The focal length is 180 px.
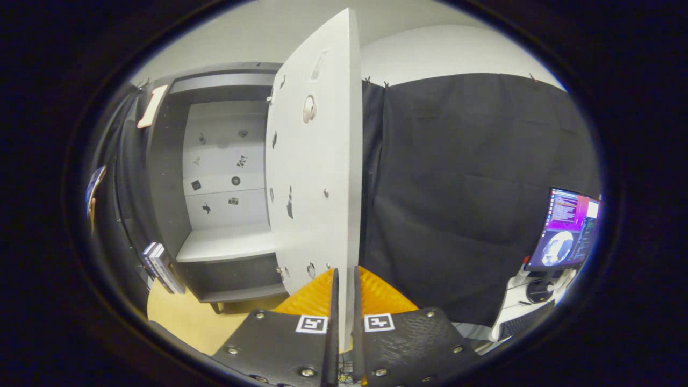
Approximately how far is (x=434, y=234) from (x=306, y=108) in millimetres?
1051

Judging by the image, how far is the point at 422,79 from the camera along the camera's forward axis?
884mm

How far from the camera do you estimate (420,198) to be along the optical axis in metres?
1.056

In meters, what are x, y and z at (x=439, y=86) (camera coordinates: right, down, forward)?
(0.592, -0.863, 0.803)

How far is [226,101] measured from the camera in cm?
51.7

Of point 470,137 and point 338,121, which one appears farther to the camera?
point 470,137

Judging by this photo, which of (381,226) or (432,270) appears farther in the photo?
(381,226)

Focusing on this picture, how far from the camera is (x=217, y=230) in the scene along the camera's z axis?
0.569 m

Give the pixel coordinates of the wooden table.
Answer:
(183, 317)

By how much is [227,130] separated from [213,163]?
173 mm

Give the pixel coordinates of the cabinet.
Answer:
(166, 187)

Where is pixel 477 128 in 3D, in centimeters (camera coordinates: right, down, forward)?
(69.8, -45.5, 69.6)

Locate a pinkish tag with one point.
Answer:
(152, 106)

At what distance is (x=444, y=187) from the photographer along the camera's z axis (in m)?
0.915

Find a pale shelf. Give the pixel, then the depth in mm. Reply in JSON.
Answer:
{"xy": [225, 244], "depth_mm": 469}

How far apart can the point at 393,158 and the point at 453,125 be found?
51.6 centimetres

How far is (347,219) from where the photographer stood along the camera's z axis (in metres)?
0.140

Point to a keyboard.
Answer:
[524, 322]

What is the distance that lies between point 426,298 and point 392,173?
109.0cm

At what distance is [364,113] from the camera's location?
1152 mm

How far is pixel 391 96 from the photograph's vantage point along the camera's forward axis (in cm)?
114.3

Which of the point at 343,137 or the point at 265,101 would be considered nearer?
the point at 343,137

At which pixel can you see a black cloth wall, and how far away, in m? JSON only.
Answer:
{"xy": [473, 187], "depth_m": 0.774}
